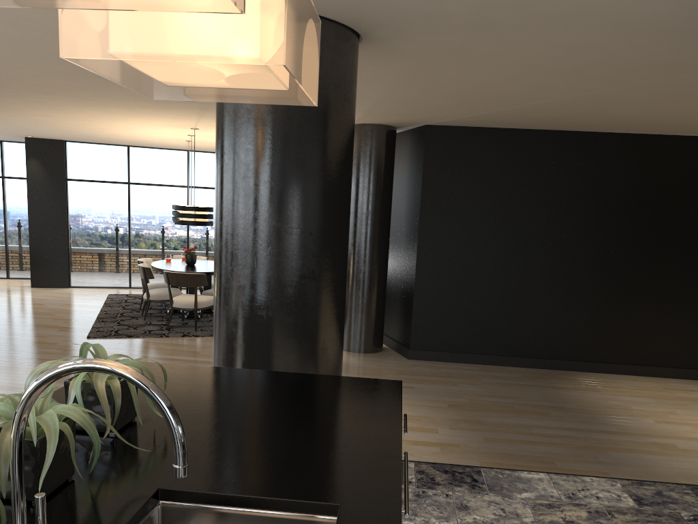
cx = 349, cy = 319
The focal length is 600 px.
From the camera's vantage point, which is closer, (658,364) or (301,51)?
(301,51)

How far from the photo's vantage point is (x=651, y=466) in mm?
4415

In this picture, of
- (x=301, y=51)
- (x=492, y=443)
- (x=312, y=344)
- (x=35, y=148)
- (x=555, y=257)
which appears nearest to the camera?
(x=301, y=51)

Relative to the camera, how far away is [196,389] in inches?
84.3

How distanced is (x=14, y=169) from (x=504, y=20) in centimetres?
1171

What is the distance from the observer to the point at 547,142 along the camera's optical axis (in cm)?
673

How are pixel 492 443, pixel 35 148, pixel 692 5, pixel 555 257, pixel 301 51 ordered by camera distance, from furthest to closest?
pixel 35 148 → pixel 555 257 → pixel 492 443 → pixel 692 5 → pixel 301 51

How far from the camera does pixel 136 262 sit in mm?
11879

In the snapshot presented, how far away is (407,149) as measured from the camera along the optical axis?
7.33 metres

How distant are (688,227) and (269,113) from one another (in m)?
5.53

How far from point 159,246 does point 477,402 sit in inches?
326

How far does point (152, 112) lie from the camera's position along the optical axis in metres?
7.06

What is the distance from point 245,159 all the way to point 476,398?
3.56m

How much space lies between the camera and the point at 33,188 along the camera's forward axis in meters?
11.0

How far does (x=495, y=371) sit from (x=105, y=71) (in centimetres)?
593

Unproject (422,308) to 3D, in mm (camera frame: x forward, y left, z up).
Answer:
(7172, -881, 139)

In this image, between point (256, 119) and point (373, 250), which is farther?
point (373, 250)

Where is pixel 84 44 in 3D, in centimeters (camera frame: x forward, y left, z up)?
(142, 63, 65)

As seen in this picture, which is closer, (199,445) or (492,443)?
(199,445)

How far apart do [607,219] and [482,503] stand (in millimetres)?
4725

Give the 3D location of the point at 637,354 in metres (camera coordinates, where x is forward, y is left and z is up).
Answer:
(7.04, -3.38, -0.41)

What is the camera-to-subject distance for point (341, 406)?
6.67 ft

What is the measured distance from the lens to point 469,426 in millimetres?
5061
